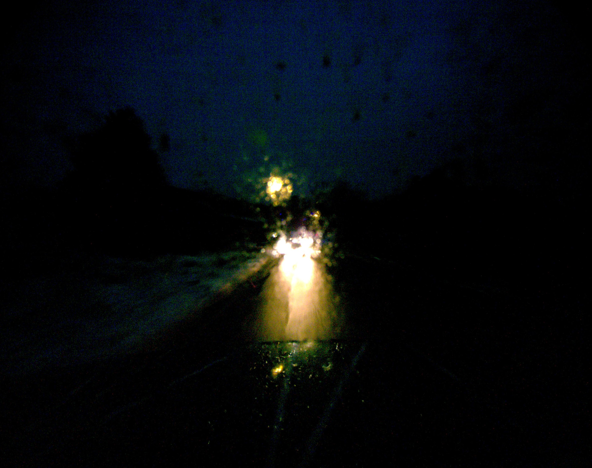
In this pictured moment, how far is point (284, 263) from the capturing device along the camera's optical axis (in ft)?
40.0

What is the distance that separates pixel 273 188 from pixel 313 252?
754 centimetres

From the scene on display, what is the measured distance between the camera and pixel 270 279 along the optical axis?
26.0 ft

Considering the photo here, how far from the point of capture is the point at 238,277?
26.4ft

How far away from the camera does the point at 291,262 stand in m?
12.6

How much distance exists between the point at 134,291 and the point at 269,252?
500 inches

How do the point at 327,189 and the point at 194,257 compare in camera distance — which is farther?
the point at 327,189

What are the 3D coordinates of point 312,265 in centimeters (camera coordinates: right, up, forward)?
(86, -162, 1171)

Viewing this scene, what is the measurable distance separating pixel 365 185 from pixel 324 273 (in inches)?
988

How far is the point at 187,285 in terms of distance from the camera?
7442mm

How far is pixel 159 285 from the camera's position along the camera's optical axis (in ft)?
25.2

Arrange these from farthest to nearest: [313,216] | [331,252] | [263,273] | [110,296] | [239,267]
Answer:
[313,216]
[331,252]
[239,267]
[263,273]
[110,296]

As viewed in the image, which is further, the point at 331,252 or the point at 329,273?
the point at 331,252

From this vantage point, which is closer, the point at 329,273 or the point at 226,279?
the point at 226,279

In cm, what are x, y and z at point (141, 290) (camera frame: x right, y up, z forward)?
(-504, -175, 673)

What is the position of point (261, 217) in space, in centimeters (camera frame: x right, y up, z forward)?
(-823, 440, 4775)

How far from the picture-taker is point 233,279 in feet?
25.8

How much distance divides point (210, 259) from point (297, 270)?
7.85 metres

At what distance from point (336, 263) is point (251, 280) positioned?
6434 mm

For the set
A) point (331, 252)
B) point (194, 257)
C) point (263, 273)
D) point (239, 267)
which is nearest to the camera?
point (263, 273)

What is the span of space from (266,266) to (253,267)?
0.82m

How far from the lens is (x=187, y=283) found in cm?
796

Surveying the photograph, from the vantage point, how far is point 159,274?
9.06m
